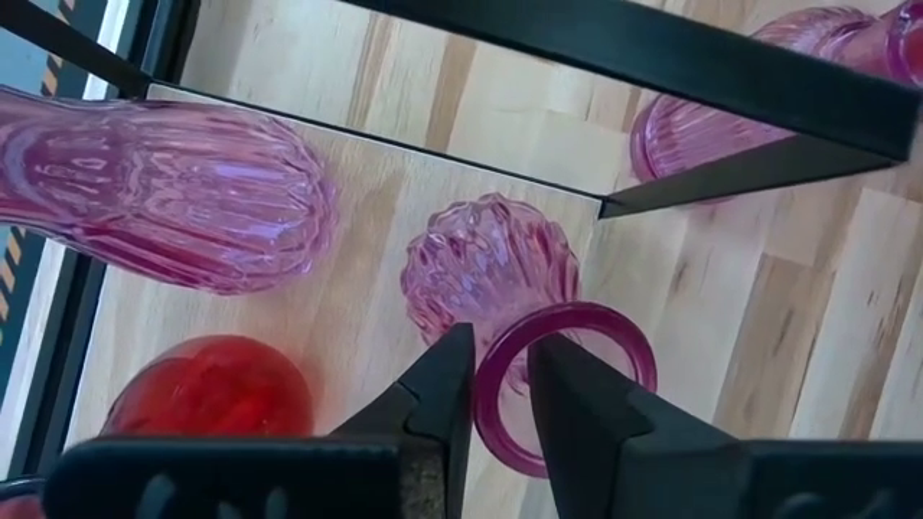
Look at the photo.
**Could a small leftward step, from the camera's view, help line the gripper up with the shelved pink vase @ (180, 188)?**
Yes

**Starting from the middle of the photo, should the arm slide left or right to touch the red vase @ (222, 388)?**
Left

